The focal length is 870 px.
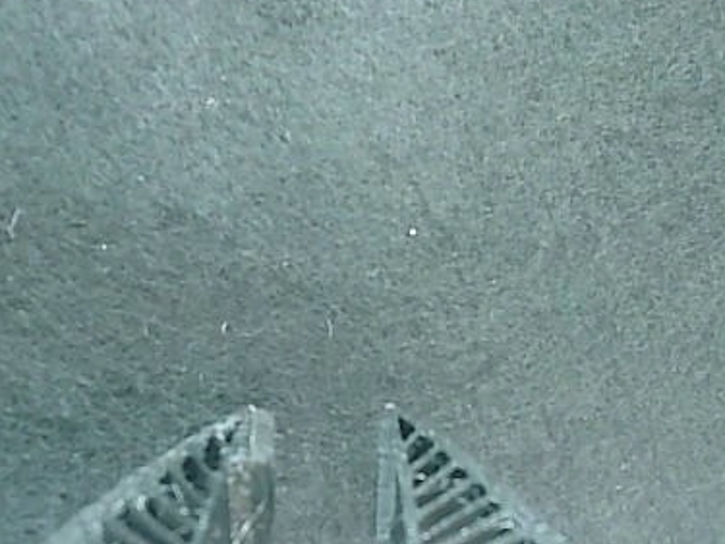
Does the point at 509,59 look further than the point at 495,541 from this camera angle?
Yes

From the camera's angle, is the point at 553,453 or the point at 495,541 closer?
the point at 495,541

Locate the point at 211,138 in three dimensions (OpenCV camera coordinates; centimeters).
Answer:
(-2.4, -2.2, 14.2)

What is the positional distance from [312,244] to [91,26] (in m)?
0.05

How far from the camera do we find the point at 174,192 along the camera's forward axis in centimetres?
13.9

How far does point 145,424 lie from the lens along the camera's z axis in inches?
5.20

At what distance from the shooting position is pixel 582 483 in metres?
0.15

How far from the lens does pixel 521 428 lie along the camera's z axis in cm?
15.0

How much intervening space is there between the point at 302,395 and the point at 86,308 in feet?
0.12

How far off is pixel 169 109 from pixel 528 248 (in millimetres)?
66

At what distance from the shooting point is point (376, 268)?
146mm

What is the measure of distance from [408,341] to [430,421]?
0.01 meters

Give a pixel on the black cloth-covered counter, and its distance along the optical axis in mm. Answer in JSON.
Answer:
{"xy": [267, 136], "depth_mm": 144}

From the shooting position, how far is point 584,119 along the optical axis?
162 mm

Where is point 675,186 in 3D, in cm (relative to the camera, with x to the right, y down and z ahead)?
(5.8, -1.6, 16.5)

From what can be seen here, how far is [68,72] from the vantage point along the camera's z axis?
13.7 centimetres

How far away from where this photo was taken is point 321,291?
0.469ft
